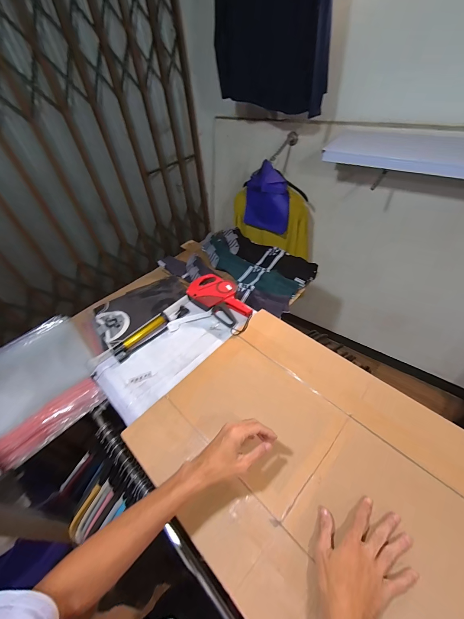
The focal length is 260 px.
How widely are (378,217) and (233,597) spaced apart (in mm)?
1589

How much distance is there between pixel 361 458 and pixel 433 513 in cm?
12.9

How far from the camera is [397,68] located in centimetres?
109.9

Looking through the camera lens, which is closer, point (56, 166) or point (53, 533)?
point (53, 533)

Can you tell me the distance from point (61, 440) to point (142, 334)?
1.368 ft

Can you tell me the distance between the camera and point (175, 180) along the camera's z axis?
189.2 centimetres

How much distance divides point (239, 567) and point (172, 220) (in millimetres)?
2012

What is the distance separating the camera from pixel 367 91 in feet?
3.88

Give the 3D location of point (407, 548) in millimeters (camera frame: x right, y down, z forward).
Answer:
(291, 395, 433)

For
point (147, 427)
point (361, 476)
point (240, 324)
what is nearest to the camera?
point (361, 476)

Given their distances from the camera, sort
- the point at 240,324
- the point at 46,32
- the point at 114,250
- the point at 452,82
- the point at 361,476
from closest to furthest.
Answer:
the point at 361,476, the point at 240,324, the point at 452,82, the point at 46,32, the point at 114,250

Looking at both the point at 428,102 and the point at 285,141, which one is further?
the point at 285,141

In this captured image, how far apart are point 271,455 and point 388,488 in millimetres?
221

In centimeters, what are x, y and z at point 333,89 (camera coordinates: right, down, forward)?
(47.2, -101.7, 121.1)

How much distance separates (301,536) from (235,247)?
3.412 ft

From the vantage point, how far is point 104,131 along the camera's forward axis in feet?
4.89

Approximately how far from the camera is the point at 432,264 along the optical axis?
4.539ft

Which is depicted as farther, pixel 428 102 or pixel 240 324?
pixel 428 102

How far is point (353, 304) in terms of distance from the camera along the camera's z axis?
1691 millimetres

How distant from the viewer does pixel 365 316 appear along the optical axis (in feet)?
5.48

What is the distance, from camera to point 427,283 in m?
1.43

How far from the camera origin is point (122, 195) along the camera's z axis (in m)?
1.75

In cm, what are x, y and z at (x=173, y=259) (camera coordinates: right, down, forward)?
(-26.9, -22.7, 120.0)
